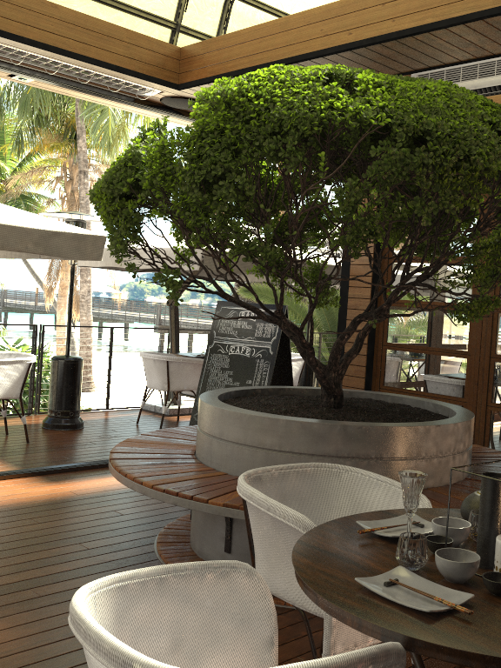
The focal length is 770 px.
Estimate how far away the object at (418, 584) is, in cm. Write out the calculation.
Edge pixels: (355, 579), (473, 596)
Real size ≈ 28.2 cm
Size in pixels = √((473 - 355)² + (596 - 579)²) = 119 px
Depth = focal length × real size / size in pixels = 770 × 28.2 / 119 = 182.5 cm
